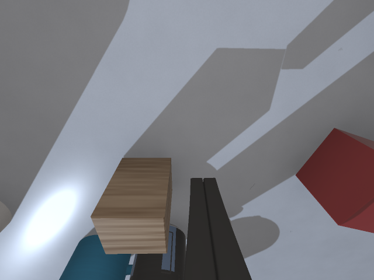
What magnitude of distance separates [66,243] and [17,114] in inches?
6.55

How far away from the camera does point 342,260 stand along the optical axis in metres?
0.24

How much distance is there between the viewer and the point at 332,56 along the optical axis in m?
0.11

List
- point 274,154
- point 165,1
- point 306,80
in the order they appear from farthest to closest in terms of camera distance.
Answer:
point 274,154 > point 306,80 > point 165,1

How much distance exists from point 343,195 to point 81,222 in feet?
0.78

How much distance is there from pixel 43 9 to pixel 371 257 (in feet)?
1.42

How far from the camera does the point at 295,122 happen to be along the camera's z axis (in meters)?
0.13

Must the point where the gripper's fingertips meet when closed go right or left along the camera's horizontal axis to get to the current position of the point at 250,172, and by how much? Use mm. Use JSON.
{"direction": "right", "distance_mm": 50}

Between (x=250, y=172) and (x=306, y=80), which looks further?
(x=250, y=172)

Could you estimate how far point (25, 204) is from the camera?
171mm

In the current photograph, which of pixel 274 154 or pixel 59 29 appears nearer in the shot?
pixel 59 29

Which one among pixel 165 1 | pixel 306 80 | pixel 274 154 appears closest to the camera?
pixel 165 1

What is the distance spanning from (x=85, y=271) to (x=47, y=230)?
70 millimetres

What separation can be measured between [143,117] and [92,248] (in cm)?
16.2

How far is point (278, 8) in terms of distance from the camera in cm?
9.6

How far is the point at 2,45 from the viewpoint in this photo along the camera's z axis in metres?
0.10

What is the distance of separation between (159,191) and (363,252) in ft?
0.99

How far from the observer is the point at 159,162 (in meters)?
0.14

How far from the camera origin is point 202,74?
11.3 cm

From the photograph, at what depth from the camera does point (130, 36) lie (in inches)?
4.01

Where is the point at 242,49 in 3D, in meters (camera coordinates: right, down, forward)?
(0.035, -0.057, 0.106)

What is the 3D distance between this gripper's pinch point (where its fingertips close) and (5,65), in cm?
14.5

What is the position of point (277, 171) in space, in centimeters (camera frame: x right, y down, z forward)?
(8.3, 2.9, 15.5)

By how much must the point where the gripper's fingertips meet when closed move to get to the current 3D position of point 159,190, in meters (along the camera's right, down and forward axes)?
(-0.028, 0.007, 0.012)

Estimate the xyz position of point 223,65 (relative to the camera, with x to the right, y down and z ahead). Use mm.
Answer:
(24, -49, 111)
